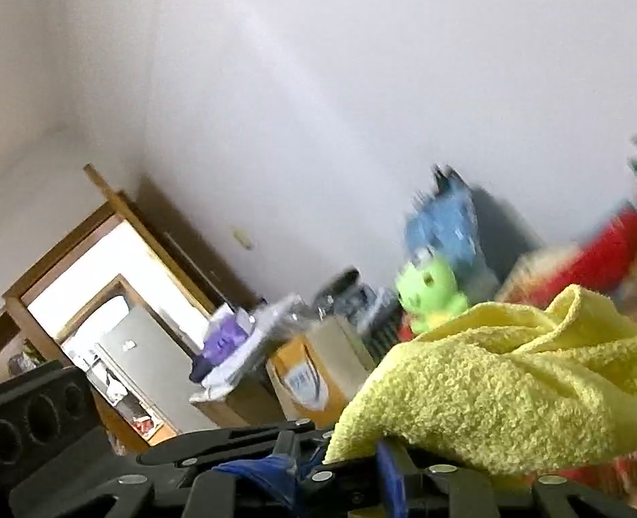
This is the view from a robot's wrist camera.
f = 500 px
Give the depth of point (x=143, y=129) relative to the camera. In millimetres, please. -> 1809
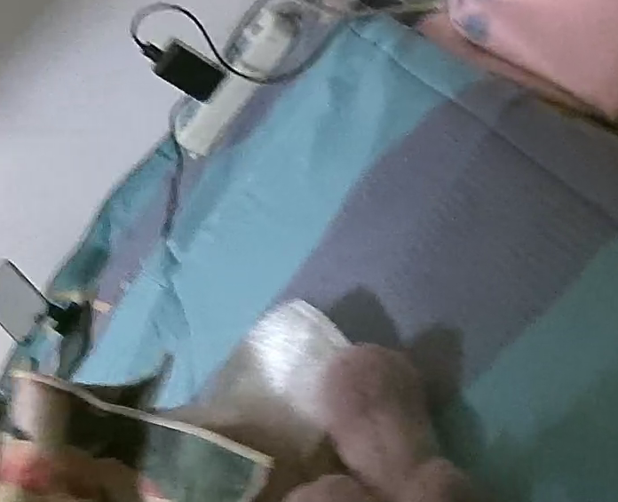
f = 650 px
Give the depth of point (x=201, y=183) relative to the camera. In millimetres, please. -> 582
